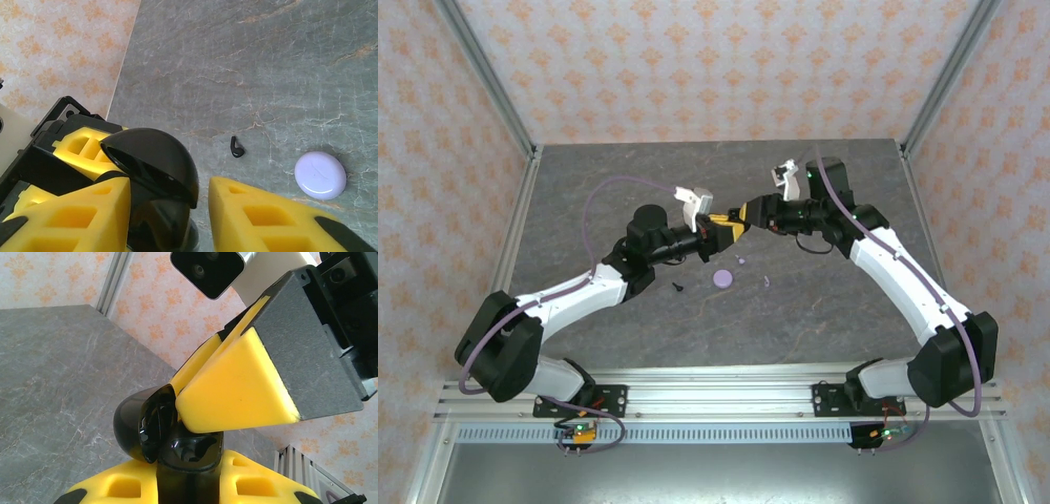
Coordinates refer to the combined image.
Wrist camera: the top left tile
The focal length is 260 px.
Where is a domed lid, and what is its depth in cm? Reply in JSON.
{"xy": [153, 162], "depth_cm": 8.7}
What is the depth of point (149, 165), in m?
0.088
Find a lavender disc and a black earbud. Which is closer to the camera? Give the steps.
Lavender disc: pixel (320, 176), depth ≈ 26.8 cm
Black earbud: pixel (238, 148), depth ≈ 37.1 cm
Comparison: 26.8 < 37.1
Answer: lavender disc
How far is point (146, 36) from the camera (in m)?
0.639
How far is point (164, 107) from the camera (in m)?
0.529
